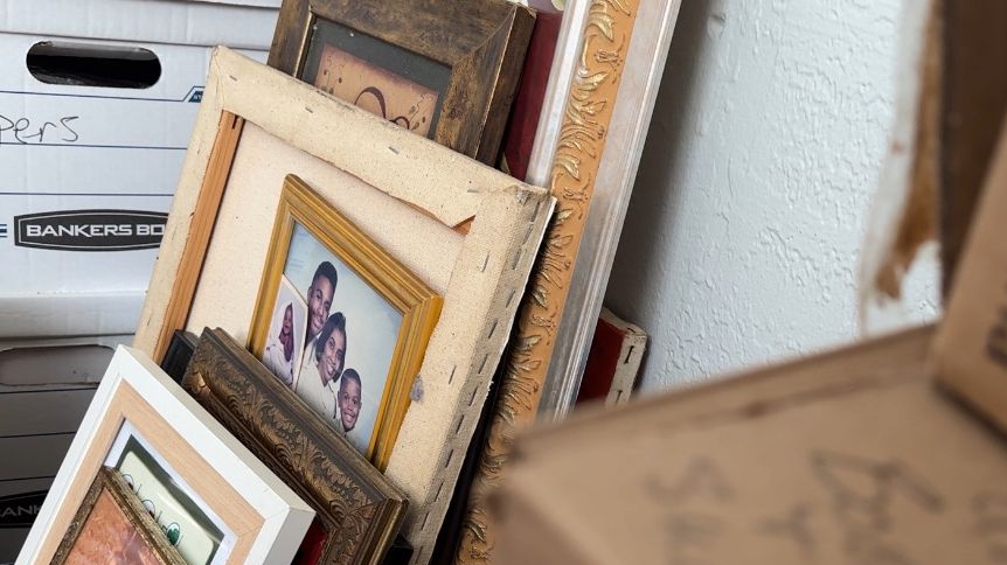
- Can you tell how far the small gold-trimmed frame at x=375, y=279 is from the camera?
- 112.5cm
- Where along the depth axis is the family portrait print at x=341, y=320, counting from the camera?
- 116.0cm
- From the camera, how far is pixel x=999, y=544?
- 61.1cm
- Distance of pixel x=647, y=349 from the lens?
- 121.6cm
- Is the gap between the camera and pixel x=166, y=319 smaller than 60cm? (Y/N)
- N
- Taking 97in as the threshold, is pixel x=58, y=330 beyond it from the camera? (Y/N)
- N
